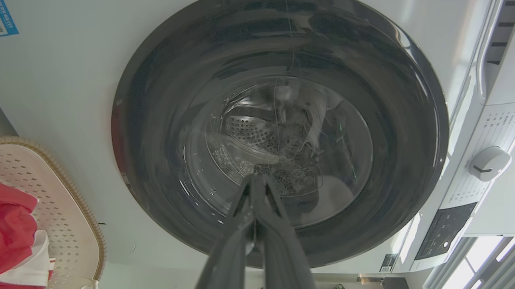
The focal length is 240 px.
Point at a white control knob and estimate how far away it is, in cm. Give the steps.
Position in the image: (488, 163)
Edge pixels: (478, 153), (500, 174)
Size in pixels = sqrt((500 - 478)**2 + (174 - 153)**2) = 30 px
Physical size ~ 4.7 cm
Distance from the camera = focal length * physical size / size in pixels = 240 * 4.7 / 30 = 37.6 cm
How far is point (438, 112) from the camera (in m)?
0.279
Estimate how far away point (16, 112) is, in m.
0.376
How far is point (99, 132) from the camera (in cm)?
37.9
